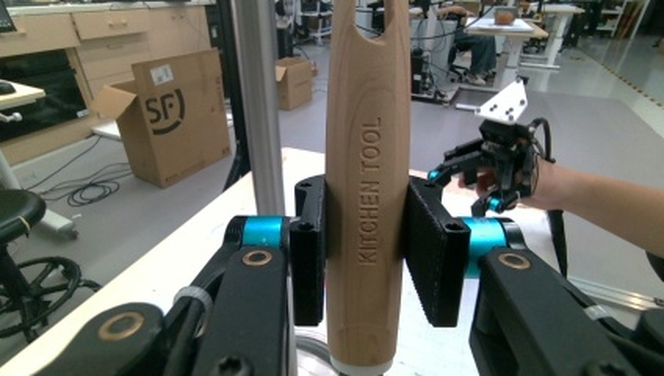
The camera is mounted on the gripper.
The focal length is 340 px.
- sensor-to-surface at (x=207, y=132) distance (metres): 1.99
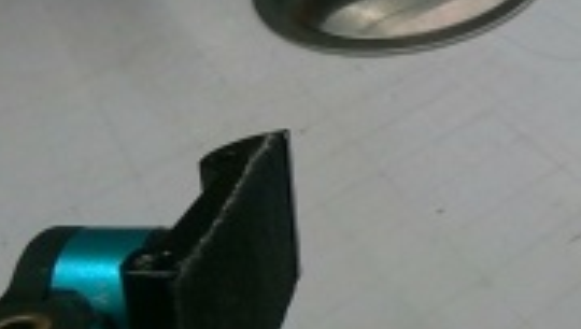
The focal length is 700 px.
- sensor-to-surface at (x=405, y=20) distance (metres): 0.30
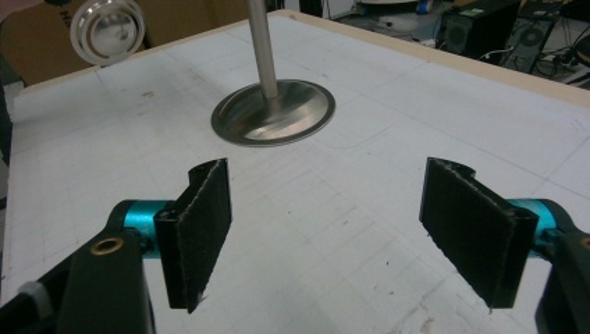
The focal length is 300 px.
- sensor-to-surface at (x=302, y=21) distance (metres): 0.61
